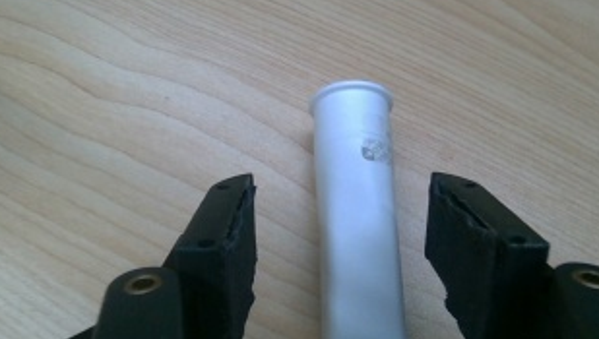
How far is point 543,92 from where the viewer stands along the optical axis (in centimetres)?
16.5

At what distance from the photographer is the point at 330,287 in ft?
0.358

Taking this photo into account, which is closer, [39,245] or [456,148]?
[39,245]

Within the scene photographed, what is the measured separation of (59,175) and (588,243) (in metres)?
0.177

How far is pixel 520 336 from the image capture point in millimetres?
71

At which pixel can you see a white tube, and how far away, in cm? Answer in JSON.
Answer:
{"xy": [359, 245], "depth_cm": 11.1}

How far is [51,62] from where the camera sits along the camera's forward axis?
154mm

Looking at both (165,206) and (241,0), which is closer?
(165,206)

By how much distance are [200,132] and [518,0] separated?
0.494ft

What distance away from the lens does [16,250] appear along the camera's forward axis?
0.411 feet

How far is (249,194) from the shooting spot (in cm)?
9.3

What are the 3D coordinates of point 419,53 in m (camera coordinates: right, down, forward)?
(0.048, -0.047, 0.169)

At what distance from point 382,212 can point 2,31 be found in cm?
15.4

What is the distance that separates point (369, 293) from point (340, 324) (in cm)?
1.1

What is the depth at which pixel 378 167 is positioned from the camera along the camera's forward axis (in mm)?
119

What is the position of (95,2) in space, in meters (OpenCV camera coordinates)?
(-0.080, -0.066, 0.168)

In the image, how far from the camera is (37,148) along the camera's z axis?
140 millimetres

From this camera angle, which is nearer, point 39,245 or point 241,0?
point 39,245
